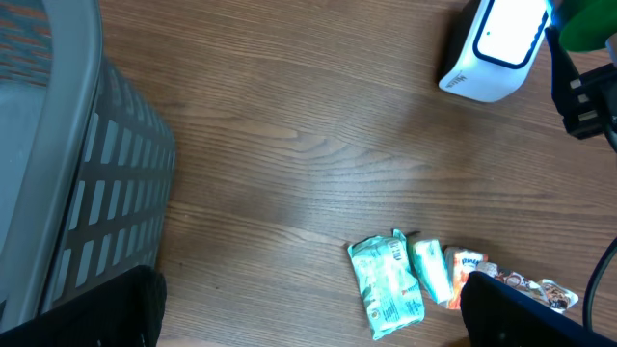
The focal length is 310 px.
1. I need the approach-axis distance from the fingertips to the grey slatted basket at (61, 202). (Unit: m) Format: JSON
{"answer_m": 0.036}
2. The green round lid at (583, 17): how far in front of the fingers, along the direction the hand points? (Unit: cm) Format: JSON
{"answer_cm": 21.0}
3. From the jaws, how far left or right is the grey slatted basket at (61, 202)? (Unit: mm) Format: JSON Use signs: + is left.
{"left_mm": 100}
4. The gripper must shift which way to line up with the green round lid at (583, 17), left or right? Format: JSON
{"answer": "right"}
